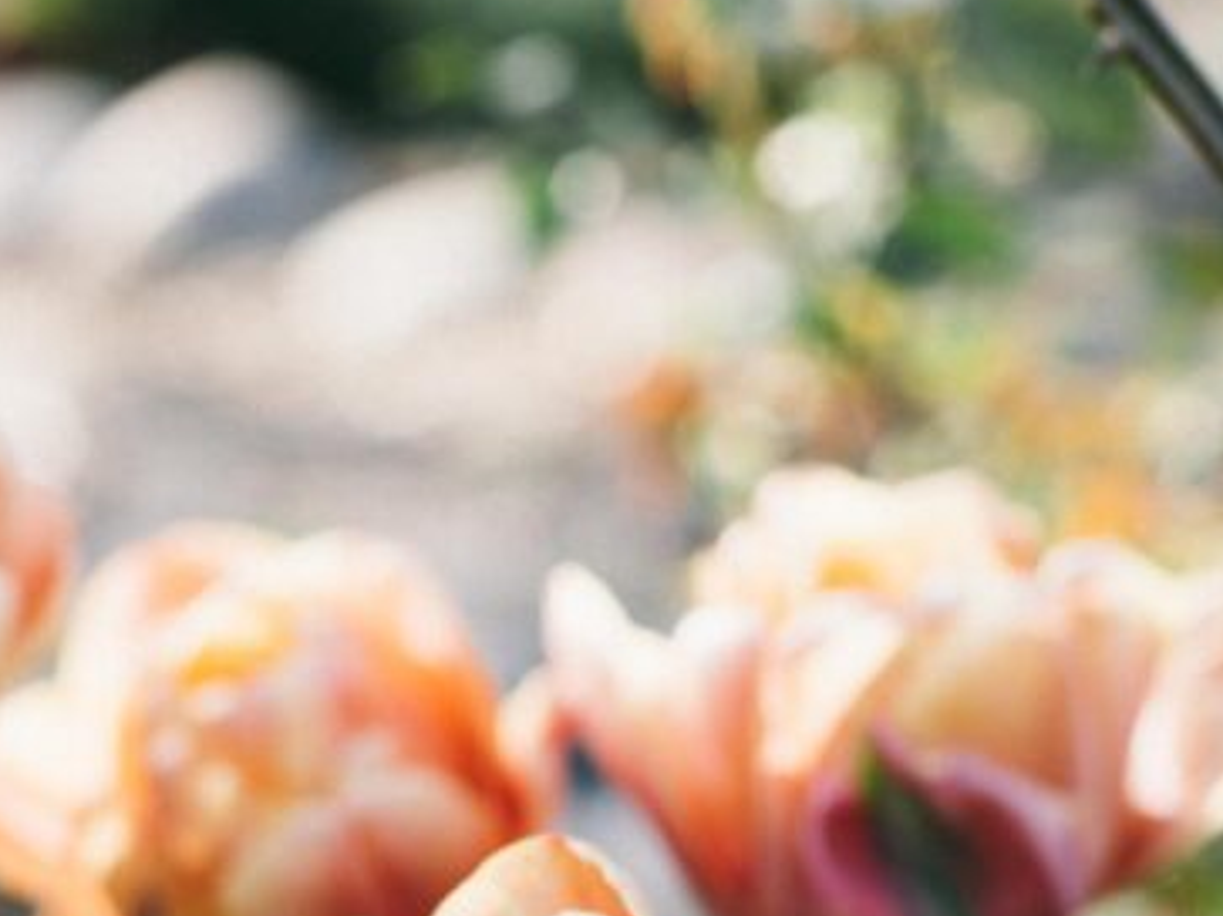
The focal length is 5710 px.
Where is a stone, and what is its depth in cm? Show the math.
Location: (193, 166)
Edges: (45, 213), (325, 129)
Span in the image = √((325 − 45)² + (213 − 129)²) = 292 px
Actual span ≈ 12.2 cm
Distance = focal length × actual span / span in the image = 5710 × 12.2 / 292 = 238.6 cm
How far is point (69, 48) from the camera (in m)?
2.76
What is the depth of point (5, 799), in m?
0.57
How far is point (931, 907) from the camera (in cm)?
55.2
